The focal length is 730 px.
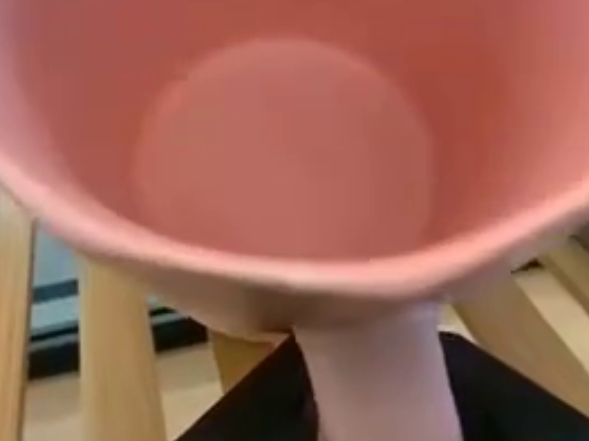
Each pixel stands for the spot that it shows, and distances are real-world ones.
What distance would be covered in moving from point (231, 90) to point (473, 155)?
44mm

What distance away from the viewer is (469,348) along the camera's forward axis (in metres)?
0.098

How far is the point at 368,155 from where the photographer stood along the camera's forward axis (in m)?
0.126

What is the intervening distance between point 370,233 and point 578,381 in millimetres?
51

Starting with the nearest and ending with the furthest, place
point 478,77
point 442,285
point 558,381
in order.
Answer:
point 442,285, point 478,77, point 558,381

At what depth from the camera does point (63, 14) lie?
4.10 inches

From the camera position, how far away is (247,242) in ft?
0.401

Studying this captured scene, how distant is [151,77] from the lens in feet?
0.410

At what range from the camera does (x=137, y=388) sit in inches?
5.40

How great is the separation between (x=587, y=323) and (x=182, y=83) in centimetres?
9.5

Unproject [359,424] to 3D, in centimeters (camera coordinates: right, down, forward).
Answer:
(0.7, 2.2, 7.9)

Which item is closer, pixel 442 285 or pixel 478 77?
pixel 442 285

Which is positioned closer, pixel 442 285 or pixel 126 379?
pixel 442 285

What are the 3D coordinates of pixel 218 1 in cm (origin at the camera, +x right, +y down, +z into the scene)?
(-1.3, -3.7, 12.4)

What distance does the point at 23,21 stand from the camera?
95mm

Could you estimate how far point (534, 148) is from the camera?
0.093 metres

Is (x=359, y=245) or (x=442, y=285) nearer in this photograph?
(x=442, y=285)

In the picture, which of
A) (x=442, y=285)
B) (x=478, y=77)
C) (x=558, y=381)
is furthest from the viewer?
(x=558, y=381)

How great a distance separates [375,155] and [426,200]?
12 mm

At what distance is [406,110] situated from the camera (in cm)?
12.7

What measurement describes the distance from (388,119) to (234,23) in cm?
3.2

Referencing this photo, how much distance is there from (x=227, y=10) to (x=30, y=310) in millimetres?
85

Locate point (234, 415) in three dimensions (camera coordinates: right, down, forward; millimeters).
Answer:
(-6, 21, 76)
